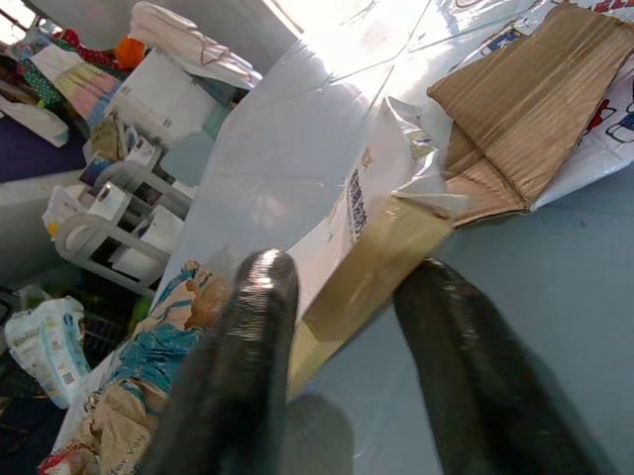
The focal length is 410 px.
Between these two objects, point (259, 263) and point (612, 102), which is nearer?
point (259, 263)

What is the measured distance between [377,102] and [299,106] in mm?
152

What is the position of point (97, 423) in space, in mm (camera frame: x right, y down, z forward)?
(-116, 97, 210)

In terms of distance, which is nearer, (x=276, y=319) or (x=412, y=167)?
(x=276, y=319)

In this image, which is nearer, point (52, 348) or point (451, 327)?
point (451, 327)

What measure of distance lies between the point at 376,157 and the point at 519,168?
0.044m

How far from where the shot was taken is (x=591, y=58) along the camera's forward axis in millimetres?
123

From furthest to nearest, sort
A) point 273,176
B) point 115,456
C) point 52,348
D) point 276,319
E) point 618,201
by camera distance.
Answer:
1. point 52,348
2. point 273,176
3. point 115,456
4. point 618,201
5. point 276,319

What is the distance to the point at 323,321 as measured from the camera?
0.339 feet

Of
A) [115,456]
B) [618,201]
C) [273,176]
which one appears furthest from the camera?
[273,176]

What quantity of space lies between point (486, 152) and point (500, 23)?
4.37 inches

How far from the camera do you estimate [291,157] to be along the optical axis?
33.1 cm

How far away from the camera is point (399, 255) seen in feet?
0.293

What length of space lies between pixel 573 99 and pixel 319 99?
0.266 m

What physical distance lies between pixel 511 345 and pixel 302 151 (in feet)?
0.881

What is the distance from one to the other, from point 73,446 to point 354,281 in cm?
22.1

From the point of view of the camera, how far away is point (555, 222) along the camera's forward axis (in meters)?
0.113

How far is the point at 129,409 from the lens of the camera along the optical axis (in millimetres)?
207

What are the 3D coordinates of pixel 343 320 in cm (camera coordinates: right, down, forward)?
(0.6, 2.1, 10.1)

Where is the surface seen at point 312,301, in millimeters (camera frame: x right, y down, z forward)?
(-2, 17, 106)

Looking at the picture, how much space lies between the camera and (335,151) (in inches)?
10.62

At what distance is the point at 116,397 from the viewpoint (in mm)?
210

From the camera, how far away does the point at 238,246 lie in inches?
11.99
